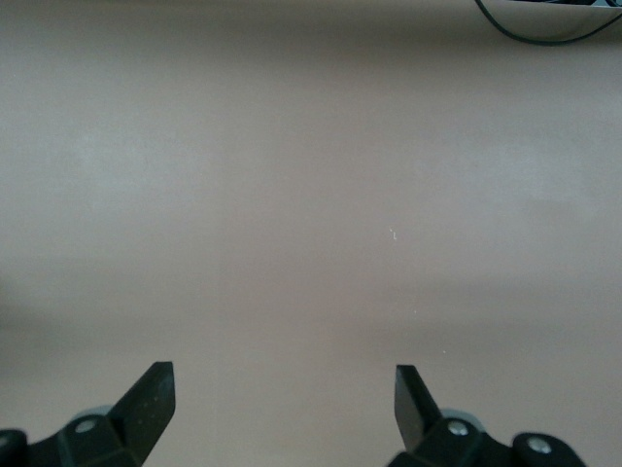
distance camera the spot at (345,448)
Tell me briefly.
Answer: Looks like 58.2 cm.
Say how far the spot at (246,70) is from the spot at (345,448). Tell me briefly.
Answer: Estimated: 59.0 cm.
distance the spot at (536,233) and the spot at (450,222)
Tell me briefly.
Answer: Looks like 13.7 cm.
How much distance separates the camera from the spot at (246,70)? Tell me briefly.
Answer: Close to 54.4 cm.
what is distance between the spot at (543,374) and the spot at (401,105)
Answer in a sentence.
Answer: It's about 47.2 cm.
distance from camera to the spot at (23,145)? Tell me briefly.
Answer: Close to 54.0 cm.
